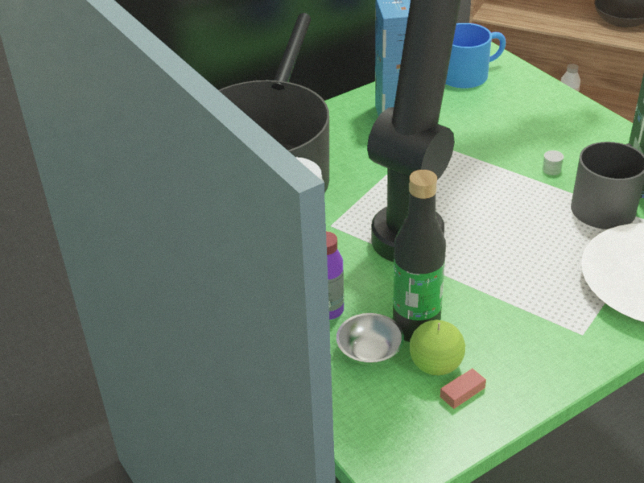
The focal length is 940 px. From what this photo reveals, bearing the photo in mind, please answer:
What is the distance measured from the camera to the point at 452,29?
3.630ft

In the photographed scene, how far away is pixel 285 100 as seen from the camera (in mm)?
1439

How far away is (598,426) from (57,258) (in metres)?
1.29

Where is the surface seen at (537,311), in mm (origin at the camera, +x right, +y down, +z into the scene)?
(274, 88, 1196)

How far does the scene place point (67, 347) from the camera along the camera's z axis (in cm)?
203.8

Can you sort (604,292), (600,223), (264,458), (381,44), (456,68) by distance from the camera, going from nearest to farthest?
(264,458) → (604,292) → (600,223) → (381,44) → (456,68)

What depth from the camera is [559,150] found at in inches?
57.53

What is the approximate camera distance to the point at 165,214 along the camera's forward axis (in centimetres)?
90.6

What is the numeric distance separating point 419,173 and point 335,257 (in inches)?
6.53

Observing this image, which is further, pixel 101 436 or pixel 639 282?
pixel 101 436

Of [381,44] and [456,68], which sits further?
[456,68]

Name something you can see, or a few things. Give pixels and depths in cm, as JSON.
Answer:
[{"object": "mug", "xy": [472, 59], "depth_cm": 157.5}, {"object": "bowl", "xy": [369, 338], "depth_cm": 116.4}, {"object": "cylinder", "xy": [552, 163], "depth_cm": 140.0}]

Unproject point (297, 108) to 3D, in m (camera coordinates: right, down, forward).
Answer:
(-0.038, -0.203, 1.438)

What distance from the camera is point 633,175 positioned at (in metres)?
1.33

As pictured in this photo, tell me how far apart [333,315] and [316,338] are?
473 millimetres

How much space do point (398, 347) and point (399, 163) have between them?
9.05 inches

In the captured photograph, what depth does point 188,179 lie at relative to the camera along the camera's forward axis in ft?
2.65

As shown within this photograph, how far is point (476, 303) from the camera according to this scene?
47.65 inches
